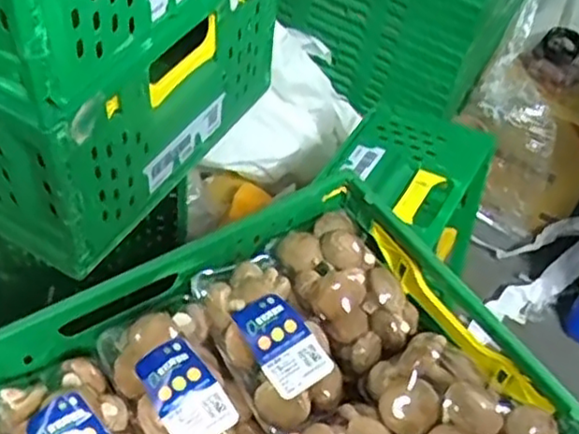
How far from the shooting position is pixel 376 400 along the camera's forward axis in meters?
0.674

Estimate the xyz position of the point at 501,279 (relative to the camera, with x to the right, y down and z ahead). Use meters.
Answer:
(0.434, 0.128, 1.422)

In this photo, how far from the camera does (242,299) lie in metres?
0.662

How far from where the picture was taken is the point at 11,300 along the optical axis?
4.255 feet

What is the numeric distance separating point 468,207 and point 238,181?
0.435 meters

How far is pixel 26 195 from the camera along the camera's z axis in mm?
644

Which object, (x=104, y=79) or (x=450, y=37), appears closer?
(x=104, y=79)

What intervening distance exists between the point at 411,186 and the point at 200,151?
32.4 cm

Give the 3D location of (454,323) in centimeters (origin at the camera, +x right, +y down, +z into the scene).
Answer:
(16.8, 10.9, 70.6)

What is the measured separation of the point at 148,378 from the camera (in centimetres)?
61.5

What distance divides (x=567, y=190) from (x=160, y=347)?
39.02 inches

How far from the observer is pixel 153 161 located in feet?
2.384

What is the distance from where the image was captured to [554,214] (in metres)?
1.405

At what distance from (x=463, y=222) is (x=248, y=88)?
0.499 m

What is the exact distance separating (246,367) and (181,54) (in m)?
0.317

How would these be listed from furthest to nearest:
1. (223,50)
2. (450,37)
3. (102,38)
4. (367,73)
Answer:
(367,73)
(450,37)
(223,50)
(102,38)

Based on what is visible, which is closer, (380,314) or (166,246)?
(380,314)

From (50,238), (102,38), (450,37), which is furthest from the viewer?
(450,37)

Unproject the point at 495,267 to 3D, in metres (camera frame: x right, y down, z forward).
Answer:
(0.421, 0.105, 1.423)

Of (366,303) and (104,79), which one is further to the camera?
(366,303)

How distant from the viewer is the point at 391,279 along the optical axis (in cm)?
71.8

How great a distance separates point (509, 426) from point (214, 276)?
12.12 inches

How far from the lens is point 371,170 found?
1.037 metres
